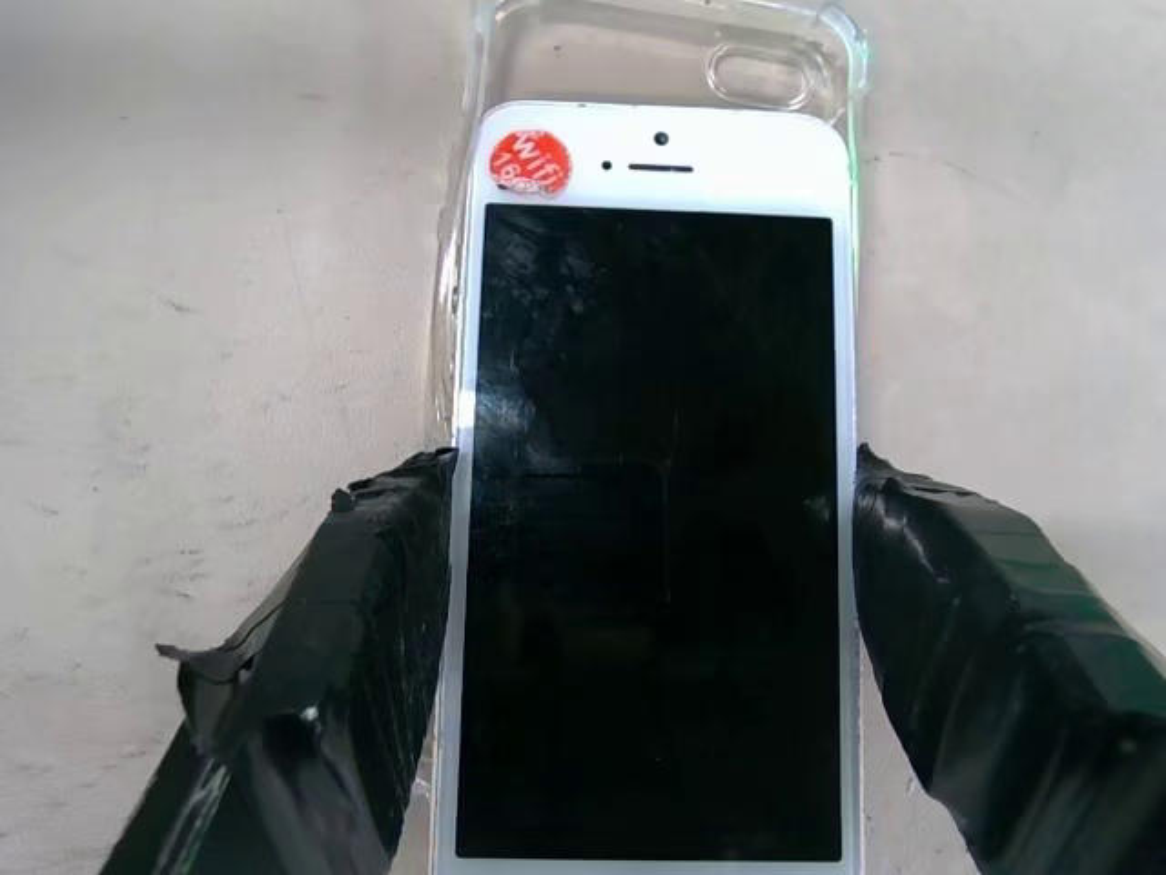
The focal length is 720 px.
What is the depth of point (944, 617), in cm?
7.0
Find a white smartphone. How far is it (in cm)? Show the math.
Position in the image: (649, 700)
Opposite edges: (456, 488), (851, 488)
Size in the image = 851 - 456 = 395 px
Physical size ≈ 5.4 cm
Depth = focal length * physical size / size in the image = 720 * 5.4 / 395 = 9.8 cm
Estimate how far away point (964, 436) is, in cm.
11.4
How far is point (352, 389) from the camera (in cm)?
11.1
